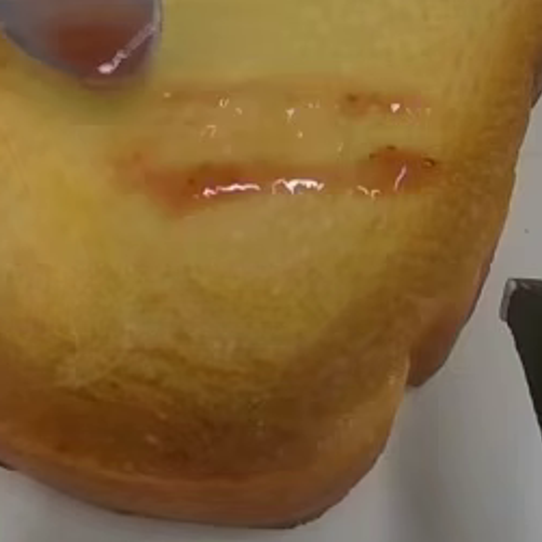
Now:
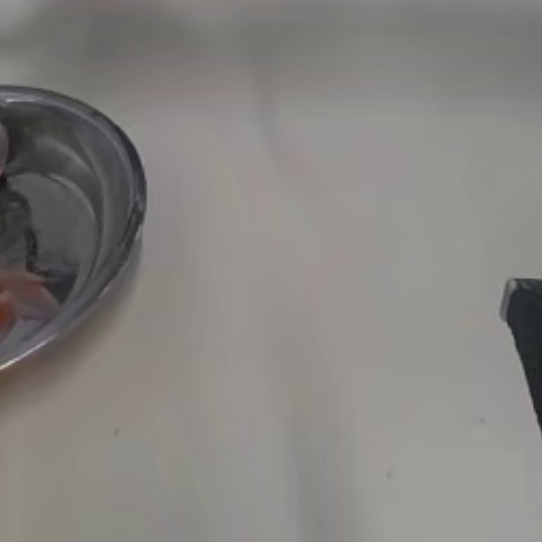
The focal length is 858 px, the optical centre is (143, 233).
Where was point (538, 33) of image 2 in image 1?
out of view
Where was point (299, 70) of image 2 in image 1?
out of view
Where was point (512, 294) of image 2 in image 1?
on the gripper
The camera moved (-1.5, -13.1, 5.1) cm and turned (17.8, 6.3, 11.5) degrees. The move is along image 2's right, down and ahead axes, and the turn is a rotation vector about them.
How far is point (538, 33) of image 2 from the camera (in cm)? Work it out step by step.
Same point in image 1: out of view, so can't triangulate
Depth by eye ≈ 36.1 cm
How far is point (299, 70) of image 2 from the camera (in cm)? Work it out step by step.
Same point in image 1: out of view, so can't triangulate
Depth by eye ≈ 36.0 cm
